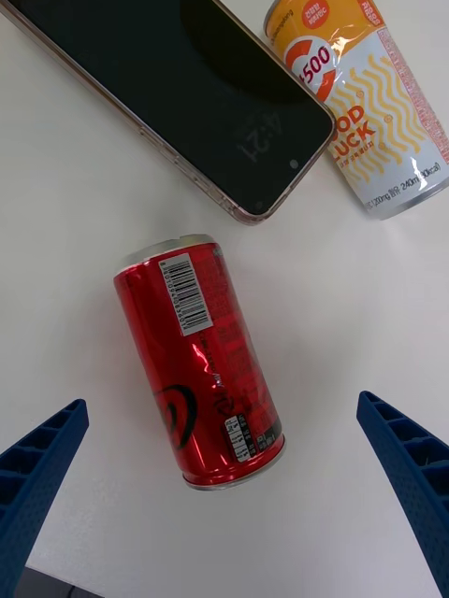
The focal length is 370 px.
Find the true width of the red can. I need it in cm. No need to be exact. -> 5 centimetres
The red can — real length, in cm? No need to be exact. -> 10 centimetres
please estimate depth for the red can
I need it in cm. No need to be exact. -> 15 centimetres
